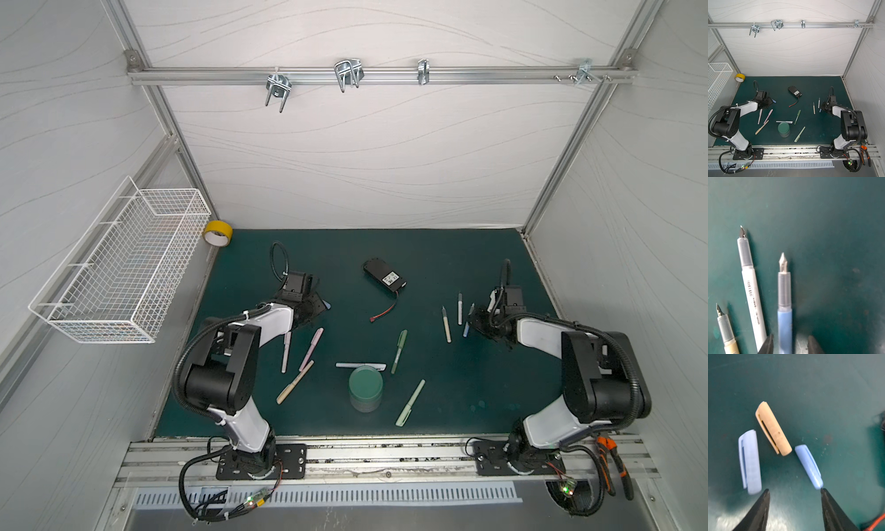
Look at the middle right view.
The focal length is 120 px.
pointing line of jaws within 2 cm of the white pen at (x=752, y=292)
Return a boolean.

false

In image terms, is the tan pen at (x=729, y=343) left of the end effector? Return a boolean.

true

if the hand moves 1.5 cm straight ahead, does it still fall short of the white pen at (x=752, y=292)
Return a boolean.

true

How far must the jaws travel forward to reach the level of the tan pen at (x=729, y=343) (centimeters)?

2.2 cm

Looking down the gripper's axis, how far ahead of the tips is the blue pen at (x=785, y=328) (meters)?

0.008 m

